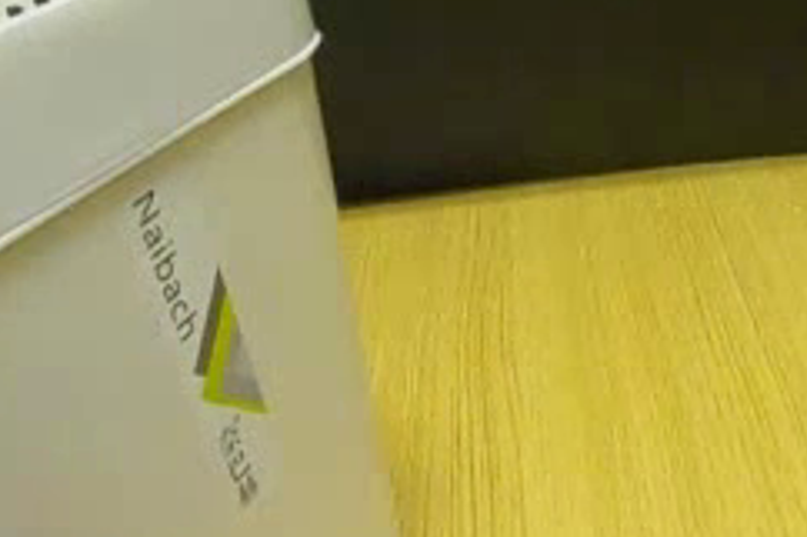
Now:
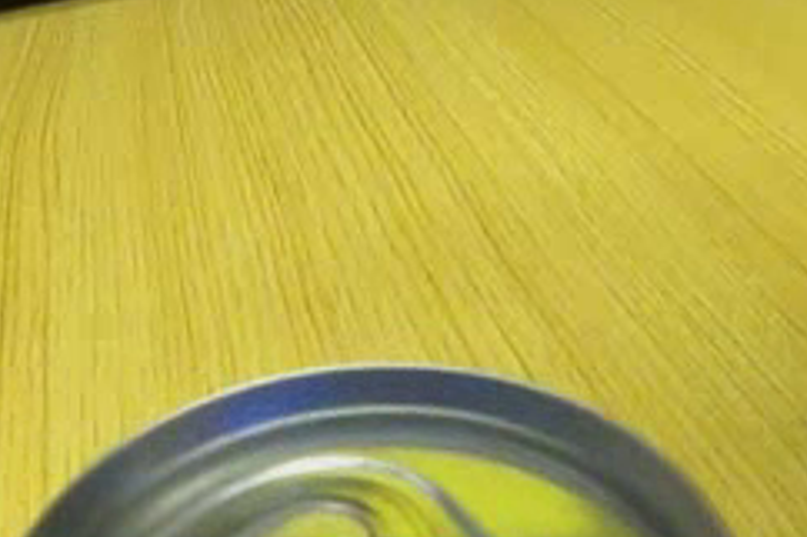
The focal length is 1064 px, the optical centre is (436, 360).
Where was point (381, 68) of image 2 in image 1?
[756, 294]
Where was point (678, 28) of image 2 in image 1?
out of view
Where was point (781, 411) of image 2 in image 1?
out of view
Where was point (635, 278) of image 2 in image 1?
out of view
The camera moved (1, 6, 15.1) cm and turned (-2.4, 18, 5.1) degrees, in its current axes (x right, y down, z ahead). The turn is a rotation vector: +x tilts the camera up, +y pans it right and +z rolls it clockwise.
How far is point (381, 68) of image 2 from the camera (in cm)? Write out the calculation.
Match in image 1: (756, 294)
Lens distortion: too large to triangulate
Depth by eye ≈ 39.6 cm
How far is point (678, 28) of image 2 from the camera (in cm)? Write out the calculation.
Match in image 1: out of view, so can't triangulate
Depth by eye ≈ 42.3 cm
